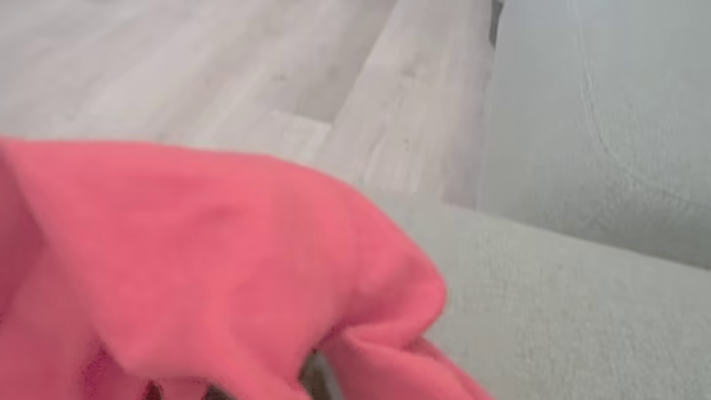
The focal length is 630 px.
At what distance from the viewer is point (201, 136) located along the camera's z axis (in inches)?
43.71

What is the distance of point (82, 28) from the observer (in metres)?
1.40

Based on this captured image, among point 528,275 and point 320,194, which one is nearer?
point 320,194

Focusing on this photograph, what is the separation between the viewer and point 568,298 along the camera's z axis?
0.31 m

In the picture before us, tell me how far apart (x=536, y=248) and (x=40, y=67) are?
1.16 m

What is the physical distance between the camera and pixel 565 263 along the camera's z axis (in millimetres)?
341

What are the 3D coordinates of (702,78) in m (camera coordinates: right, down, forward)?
(0.318, -0.108, 0.644)

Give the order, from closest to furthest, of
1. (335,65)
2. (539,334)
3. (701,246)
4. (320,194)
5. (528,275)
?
(320,194) → (539,334) → (528,275) → (701,246) → (335,65)

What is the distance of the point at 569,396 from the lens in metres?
0.25

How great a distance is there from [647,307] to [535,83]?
50.5 cm

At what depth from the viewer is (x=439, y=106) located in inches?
54.75

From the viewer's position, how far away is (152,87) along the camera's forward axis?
4.023 ft

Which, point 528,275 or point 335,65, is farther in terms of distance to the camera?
point 335,65

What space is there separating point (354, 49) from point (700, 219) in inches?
45.39

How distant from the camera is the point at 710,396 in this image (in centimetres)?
26.8

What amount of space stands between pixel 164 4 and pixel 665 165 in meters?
1.36

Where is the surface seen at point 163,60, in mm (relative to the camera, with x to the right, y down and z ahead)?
(-402, -290, 1329)
